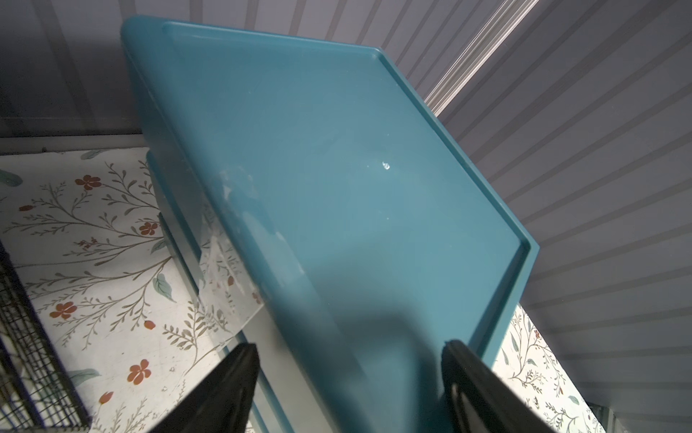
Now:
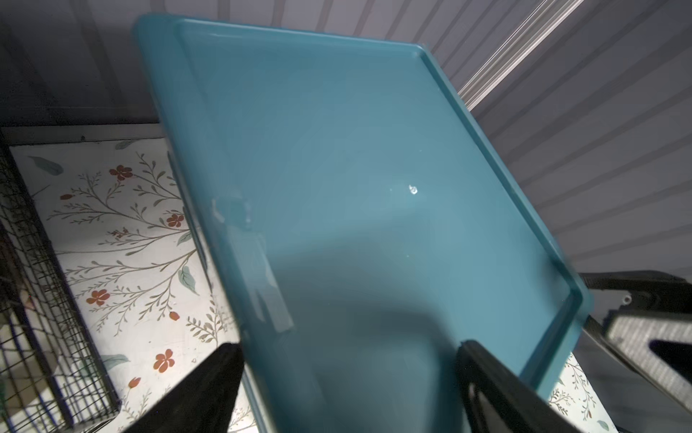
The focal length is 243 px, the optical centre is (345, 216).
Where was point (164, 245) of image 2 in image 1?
[136, 254]
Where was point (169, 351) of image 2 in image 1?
[144, 361]
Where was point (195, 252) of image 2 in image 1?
[170, 259]
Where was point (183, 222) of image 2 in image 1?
[157, 230]
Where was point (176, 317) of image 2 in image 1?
[152, 326]
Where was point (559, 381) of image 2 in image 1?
[532, 362]
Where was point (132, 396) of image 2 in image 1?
[104, 412]
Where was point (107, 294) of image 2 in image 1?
[74, 307]
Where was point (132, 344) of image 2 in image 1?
[102, 357]
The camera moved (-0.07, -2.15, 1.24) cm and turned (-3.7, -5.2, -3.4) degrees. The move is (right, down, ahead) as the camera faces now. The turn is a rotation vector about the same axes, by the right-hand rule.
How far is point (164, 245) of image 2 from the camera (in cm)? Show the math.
In image 1: (136, 254)
Lens distortion: small
Corrected for the turn = (136, 254) rotated by (3.7, 5.2, 3.4) degrees = (172, 225)
Parallax in y = 225 - 245 = -20 px
Pixels from centre = 225 - 216 = 9 px
Depth = (focal length * move down - pixels from centre * move ahead) / parallax = (243 * (-2.15) - 9 * 1.24) / (-20) = (-522.45 - 11.16) / (-20) = -533.61 / (-20) = 26.7 cm
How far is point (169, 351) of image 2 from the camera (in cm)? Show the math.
In image 1: (144, 361)
Lens distortion: small, but non-square pixels can throw off triangulation
Depth by eye: about 22.6 cm
